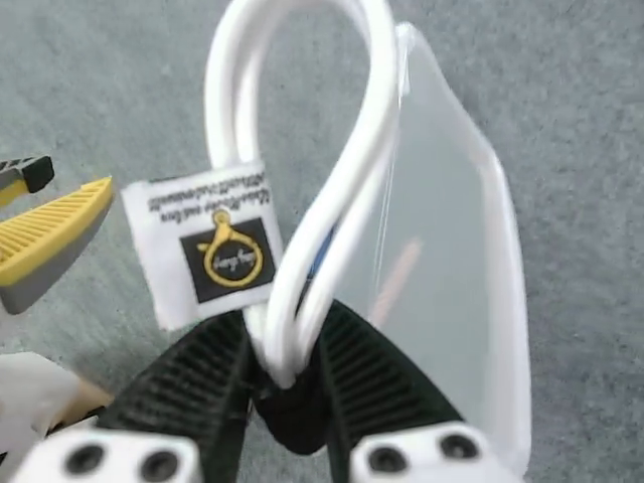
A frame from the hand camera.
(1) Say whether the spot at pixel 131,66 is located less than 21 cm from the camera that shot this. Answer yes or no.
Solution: no
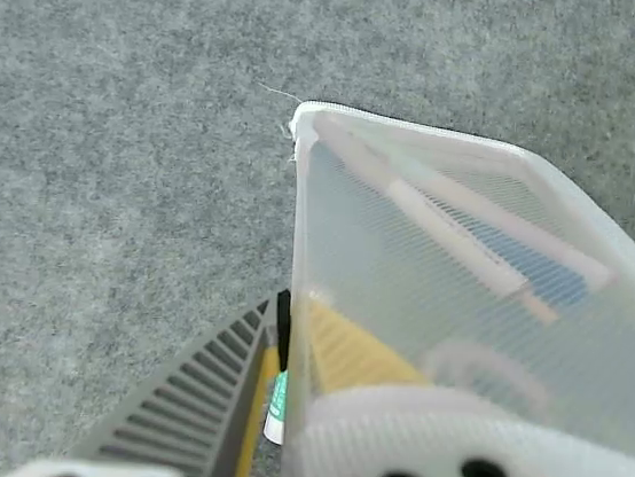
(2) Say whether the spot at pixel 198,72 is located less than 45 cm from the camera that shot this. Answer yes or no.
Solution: yes
